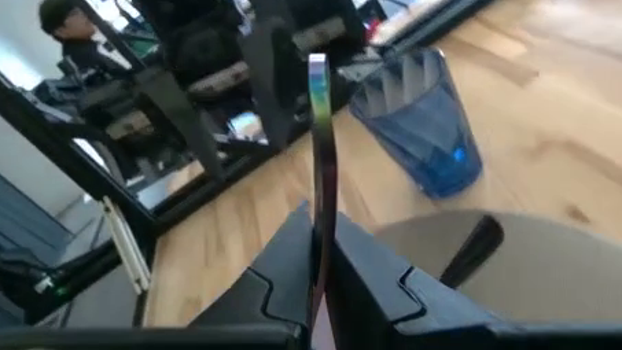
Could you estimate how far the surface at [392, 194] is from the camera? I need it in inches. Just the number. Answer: 18.2
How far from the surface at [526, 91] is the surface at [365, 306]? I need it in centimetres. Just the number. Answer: 44.4
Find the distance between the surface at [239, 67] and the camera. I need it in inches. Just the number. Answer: 10.9
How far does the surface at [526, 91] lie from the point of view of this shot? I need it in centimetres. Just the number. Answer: 45.3
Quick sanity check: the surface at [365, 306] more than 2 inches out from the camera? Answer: Yes
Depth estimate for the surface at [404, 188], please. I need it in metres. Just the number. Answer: 0.456
